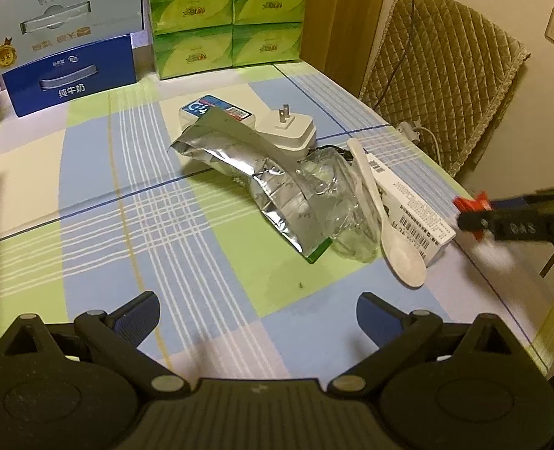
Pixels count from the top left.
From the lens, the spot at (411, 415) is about 0.048 m away.
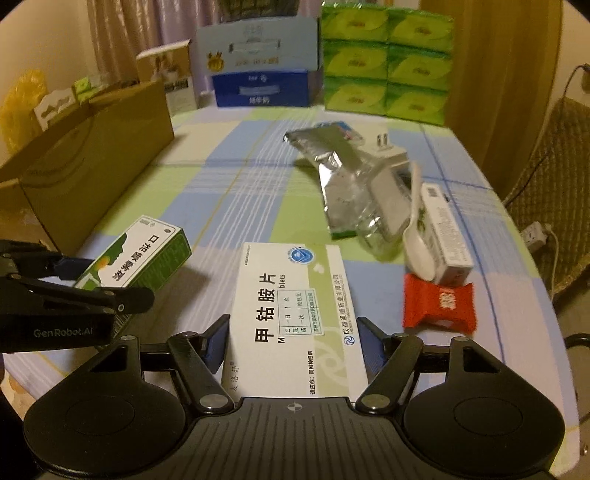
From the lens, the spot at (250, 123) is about 0.505 m away.
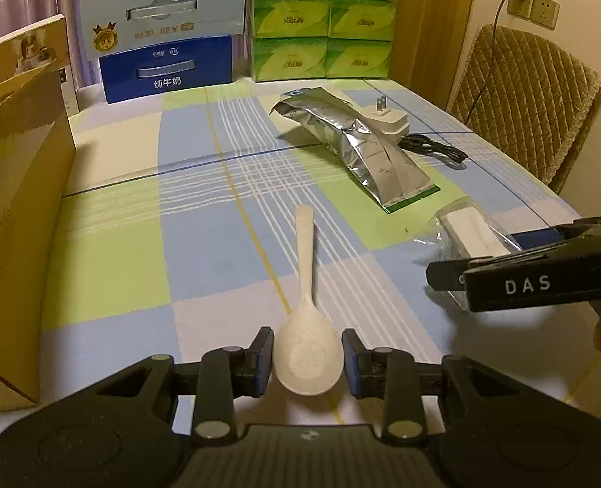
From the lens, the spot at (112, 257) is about 0.226 m away.
